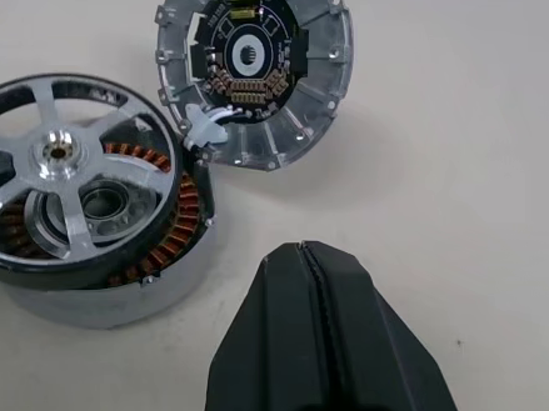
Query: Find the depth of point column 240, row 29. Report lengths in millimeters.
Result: I'd estimate 193 mm.
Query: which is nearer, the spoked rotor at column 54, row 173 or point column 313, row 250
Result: Point column 313, row 250 is closer to the camera.
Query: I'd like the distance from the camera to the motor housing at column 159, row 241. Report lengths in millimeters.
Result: I'd estimate 180 mm.
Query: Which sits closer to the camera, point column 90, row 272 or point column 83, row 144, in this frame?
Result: Point column 90, row 272 is closest.
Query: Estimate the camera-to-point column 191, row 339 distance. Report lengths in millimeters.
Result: 185 mm, roughly.
